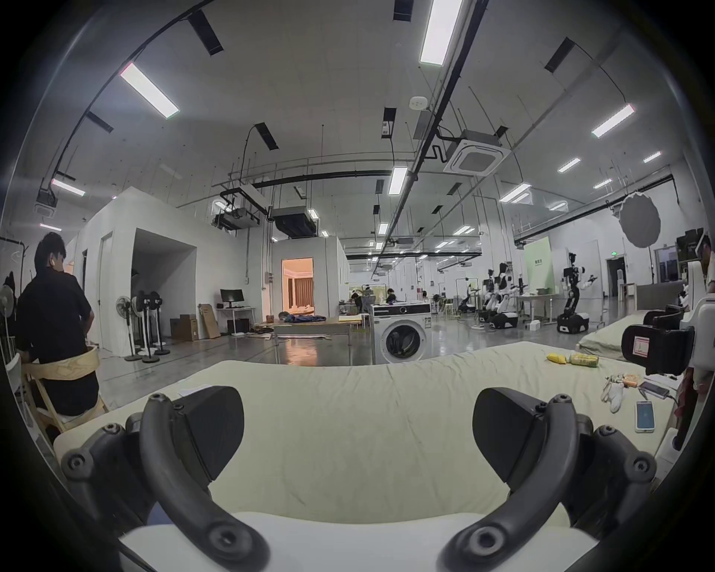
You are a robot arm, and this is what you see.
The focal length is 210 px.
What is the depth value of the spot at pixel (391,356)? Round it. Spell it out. seven feet
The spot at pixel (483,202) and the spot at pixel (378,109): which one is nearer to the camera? the spot at pixel (378,109)
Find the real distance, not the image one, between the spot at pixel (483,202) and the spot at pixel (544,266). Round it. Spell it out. twelve feet
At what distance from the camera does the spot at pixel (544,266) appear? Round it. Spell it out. thirteen feet
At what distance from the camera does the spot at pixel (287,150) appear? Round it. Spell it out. seventeen feet
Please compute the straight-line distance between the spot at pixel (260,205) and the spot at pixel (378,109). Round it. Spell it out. thirteen feet
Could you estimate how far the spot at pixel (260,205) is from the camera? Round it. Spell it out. sixteen feet
